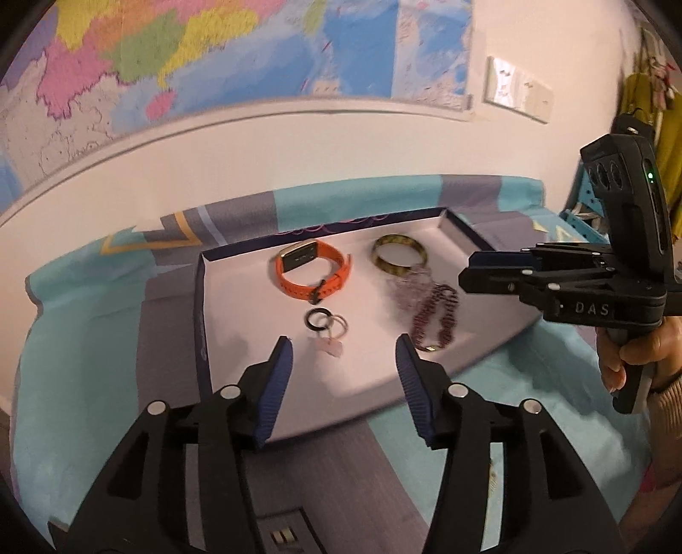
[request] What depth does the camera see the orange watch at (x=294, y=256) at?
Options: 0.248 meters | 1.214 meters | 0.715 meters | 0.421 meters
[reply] 0.248 meters
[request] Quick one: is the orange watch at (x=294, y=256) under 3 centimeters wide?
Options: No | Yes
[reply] No
